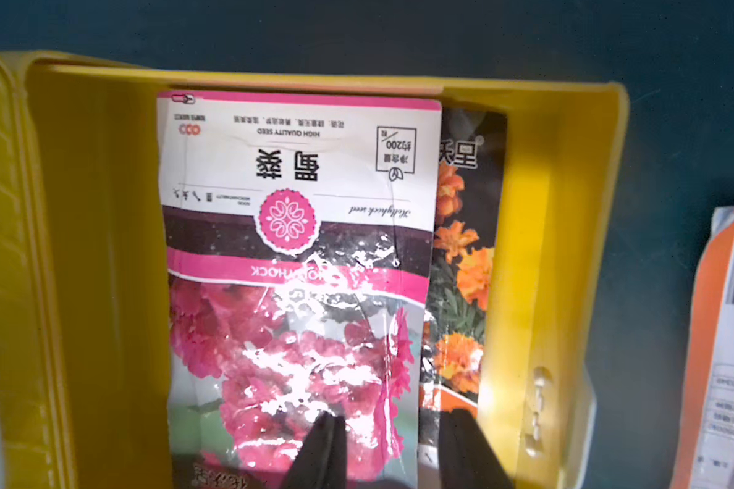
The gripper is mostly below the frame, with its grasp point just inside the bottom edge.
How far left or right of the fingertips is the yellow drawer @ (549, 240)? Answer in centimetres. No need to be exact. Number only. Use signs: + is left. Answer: -5
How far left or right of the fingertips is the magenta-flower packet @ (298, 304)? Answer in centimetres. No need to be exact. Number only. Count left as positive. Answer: 4
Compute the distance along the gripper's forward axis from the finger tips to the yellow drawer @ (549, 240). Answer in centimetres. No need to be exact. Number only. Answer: 7
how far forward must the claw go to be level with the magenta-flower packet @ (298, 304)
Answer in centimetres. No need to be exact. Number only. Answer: 6
